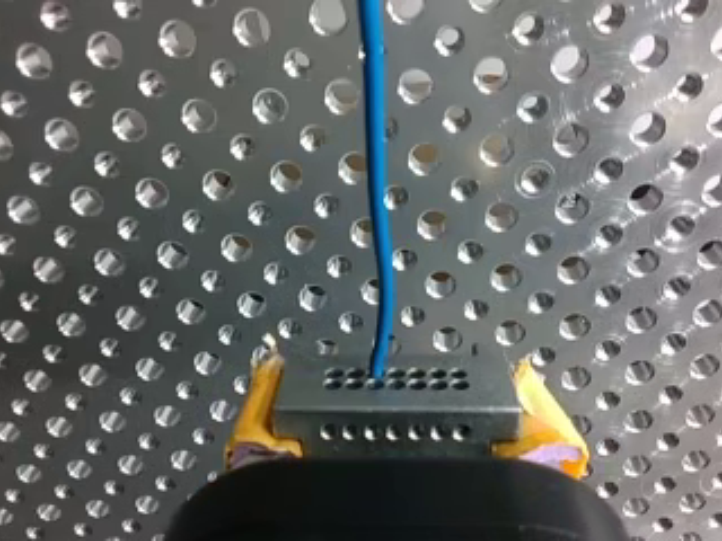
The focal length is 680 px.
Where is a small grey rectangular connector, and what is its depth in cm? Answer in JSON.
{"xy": [438, 411], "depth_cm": 11.3}
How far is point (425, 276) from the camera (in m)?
0.21
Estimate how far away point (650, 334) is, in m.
0.22
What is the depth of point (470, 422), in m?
0.11
